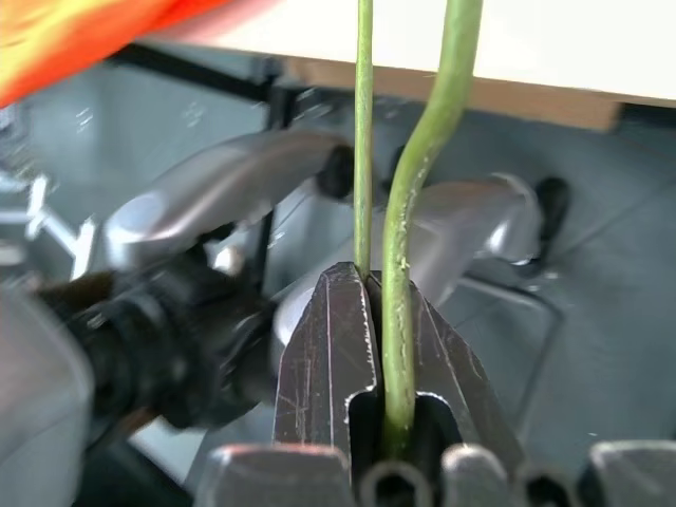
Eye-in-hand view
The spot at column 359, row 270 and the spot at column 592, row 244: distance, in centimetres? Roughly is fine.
80 cm
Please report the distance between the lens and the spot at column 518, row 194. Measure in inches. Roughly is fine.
19 in
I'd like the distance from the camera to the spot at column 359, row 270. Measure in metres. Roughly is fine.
0.08 m
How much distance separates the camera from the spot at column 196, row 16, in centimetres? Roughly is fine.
20 cm
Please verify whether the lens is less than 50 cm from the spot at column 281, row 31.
yep
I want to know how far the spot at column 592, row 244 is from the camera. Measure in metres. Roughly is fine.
0.74 m
